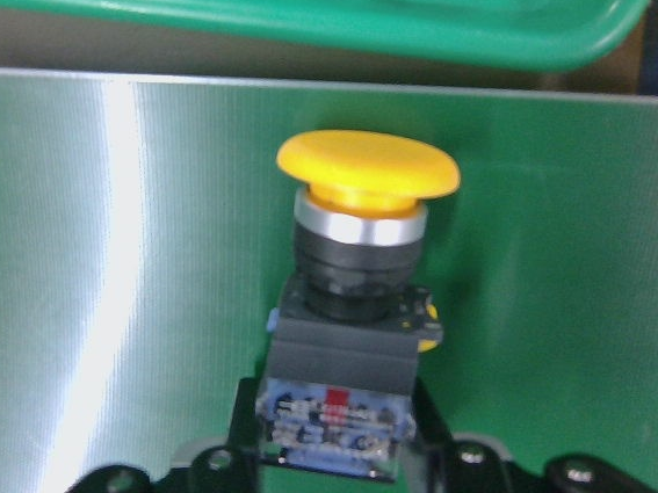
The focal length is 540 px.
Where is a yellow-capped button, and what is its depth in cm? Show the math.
Pixel: (368, 174)
Edge pixels: (278, 161), (457, 187)
Size in the image = √((457 - 278)² + (187 - 161)²) = 181 px
Real size ≈ 4.2 cm
Distance = focal length × real size / size in the image = 540 × 4.2 / 181 = 12.5 cm
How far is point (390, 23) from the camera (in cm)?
17.4
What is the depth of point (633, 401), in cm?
14.2
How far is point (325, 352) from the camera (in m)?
0.123
